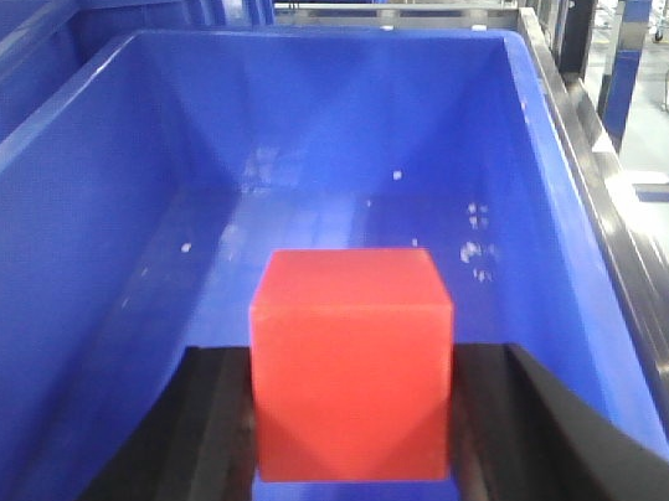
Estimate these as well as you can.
Prompt: Not the pixel distance, the real one: how far is the steel rail at x=629, y=243 from the spot at pixel x=428, y=134?
Response: 8.0 in.

Prompt: Which sits further from the lens, the red block at x=353, y=359 or the steel rail at x=629, y=243?
Response: The steel rail.

Prompt: Please tell me the depth of the spot at pixel x=245, y=171 as seen from the camera.
Response: 24.8 in.

Prompt: Compared with the spot at pixel x=260, y=398, is the spot at pixel x=428, y=134 closer to the camera? (Y/N)
Response: N.

Prompt: Which would the camera see as farther away: the spot at pixel x=63, y=461 or the spot at pixel x=410, y=445?
Response: The spot at pixel x=63, y=461.

Prompt: So how far away from us is the spot at pixel x=474, y=386 in this picture?
Response: 4.0 in.

Prompt: Depth estimate for the spot at pixel x=606, y=363, please.
Response: 9.9 in.

